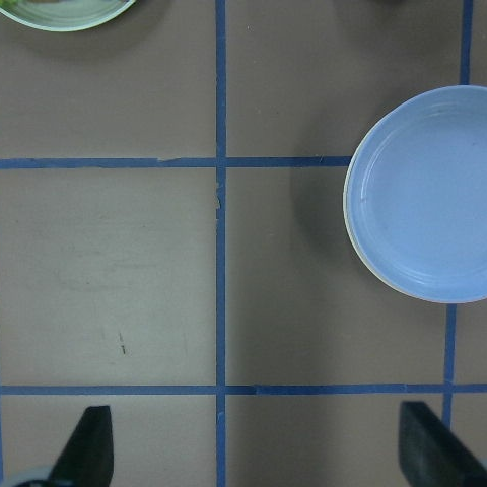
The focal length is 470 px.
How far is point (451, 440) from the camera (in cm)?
12.0
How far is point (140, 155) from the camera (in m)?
0.477
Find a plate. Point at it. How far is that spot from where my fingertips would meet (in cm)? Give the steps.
Where the fingertips would meet: pixel (252, 414), depth ~ 16.0 cm
Plate: pixel (441, 198), depth ~ 47.4 cm
Forward = object depth - fingertip depth = 47.4 - 16.0 = 31.4 cm
Right of the fingertips ~ 21.5 cm
Down from the fingertips ~ -10.5 cm
Total distance = sqrt(forward**2 + right**2 + down**2) = sqrt(31.4**2 + 21.5**2 + (-10.5)**2) = 39.5 cm
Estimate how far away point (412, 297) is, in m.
0.490
